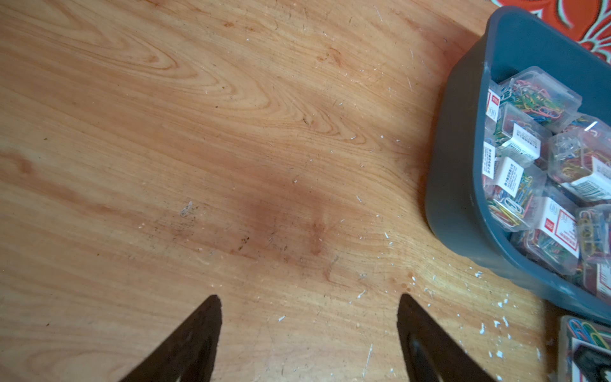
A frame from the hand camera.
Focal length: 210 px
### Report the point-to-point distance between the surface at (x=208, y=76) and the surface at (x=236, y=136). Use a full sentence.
The surface at (x=236, y=136) lies at a distance from the surface at (x=208, y=76) of about 2.4 inches.

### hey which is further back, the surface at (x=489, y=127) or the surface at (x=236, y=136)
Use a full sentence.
Of the pair the surface at (x=489, y=127) and the surface at (x=236, y=136), the one farther out is the surface at (x=489, y=127).

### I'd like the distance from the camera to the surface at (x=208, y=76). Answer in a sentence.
The camera's distance to the surface at (x=208, y=76) comes out to 7.6 inches.

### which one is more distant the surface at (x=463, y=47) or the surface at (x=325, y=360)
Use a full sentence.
Between the surface at (x=463, y=47) and the surface at (x=325, y=360), the object deeper in the scene is the surface at (x=463, y=47).

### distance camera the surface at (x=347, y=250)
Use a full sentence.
The surface at (x=347, y=250) has a depth from the camera of 7.2 inches.

